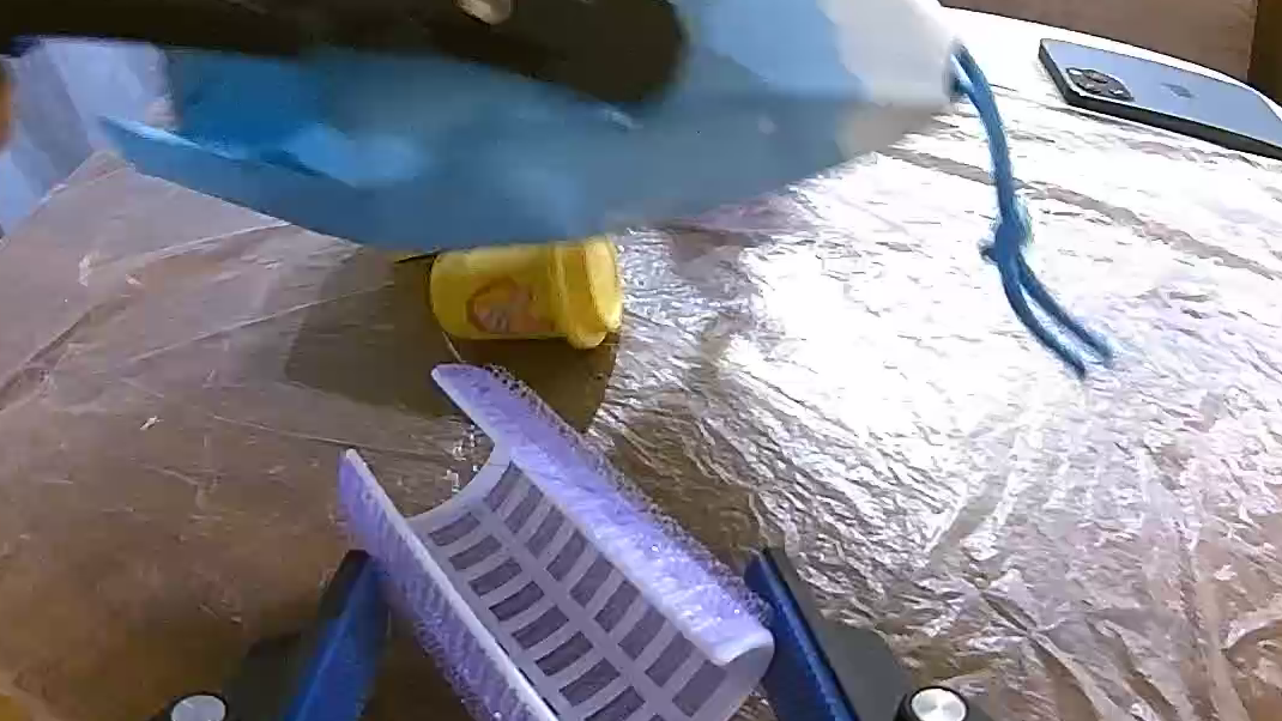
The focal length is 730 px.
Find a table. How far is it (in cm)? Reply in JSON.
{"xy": [1086, 484], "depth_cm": 15.0}
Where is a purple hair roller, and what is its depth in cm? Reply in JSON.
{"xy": [570, 604], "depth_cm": 11.2}
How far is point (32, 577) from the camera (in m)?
0.179
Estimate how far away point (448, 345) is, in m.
0.218
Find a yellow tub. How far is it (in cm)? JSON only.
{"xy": [528, 298], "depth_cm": 19.3}
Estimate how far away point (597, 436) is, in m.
0.187
